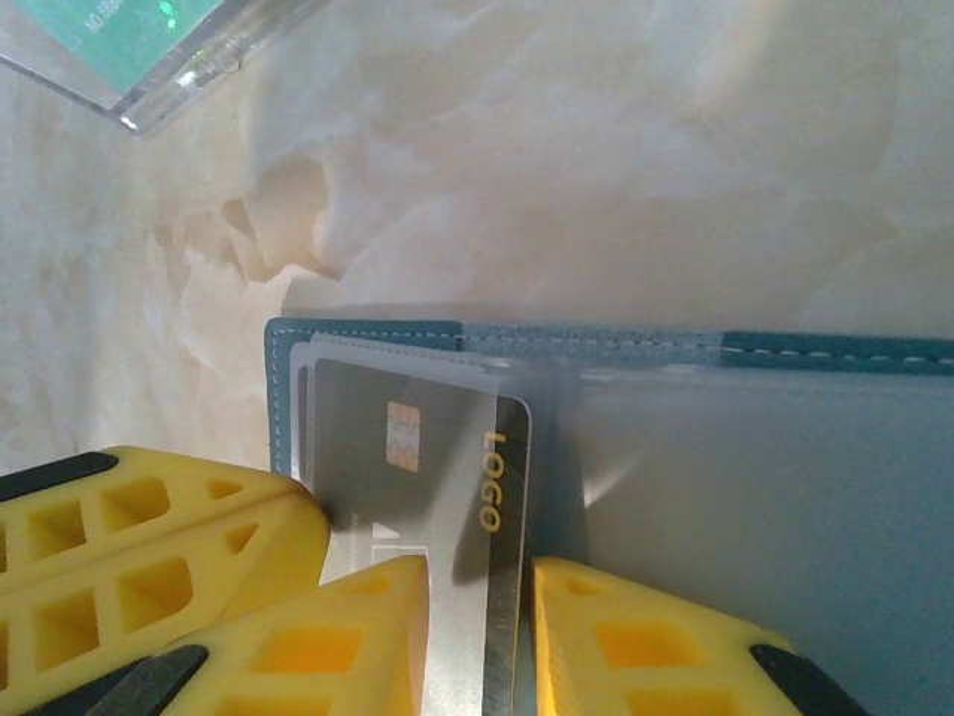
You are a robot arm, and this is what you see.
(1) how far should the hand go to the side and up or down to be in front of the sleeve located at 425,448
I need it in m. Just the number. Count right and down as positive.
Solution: (-0.009, -0.017)
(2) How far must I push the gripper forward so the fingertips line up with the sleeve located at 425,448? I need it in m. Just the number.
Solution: 0.014
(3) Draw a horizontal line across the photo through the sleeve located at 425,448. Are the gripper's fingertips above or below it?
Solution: below
